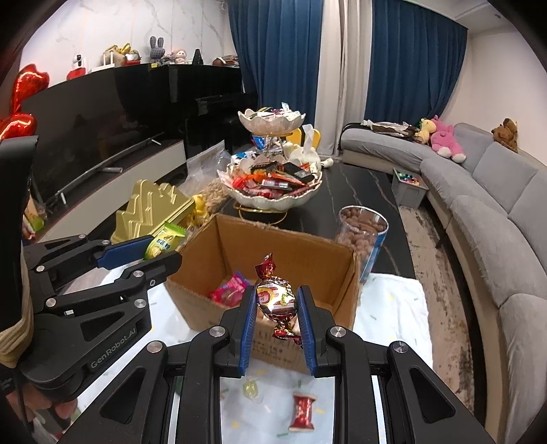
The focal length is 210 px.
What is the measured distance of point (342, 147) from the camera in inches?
67.41

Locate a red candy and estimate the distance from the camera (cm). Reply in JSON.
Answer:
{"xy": [303, 410], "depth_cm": 21.4}

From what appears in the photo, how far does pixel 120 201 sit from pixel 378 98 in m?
2.75

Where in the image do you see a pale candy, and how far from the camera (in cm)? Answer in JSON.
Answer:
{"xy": [251, 389], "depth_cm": 24.7}

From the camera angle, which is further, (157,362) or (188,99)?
(188,99)

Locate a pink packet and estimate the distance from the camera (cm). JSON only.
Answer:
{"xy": [230, 290], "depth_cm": 34.5}

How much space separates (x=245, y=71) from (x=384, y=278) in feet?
9.38

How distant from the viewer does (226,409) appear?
222 mm

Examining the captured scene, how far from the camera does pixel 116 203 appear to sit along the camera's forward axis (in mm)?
1064

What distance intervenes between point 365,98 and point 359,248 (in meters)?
2.48

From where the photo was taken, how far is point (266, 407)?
0.753 ft

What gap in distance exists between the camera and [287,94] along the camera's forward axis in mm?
2095

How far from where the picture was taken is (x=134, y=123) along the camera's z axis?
1249 mm

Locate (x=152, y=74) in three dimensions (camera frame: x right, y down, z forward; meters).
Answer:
(-1.048, -1.355, 1.150)

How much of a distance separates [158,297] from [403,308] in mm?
502

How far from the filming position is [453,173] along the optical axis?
3.682ft

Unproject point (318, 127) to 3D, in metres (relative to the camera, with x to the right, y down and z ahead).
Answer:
(0.493, -1.285, 2.246)

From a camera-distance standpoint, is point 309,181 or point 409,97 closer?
point 309,181

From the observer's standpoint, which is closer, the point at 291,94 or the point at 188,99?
the point at 188,99

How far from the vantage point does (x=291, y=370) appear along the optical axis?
278mm
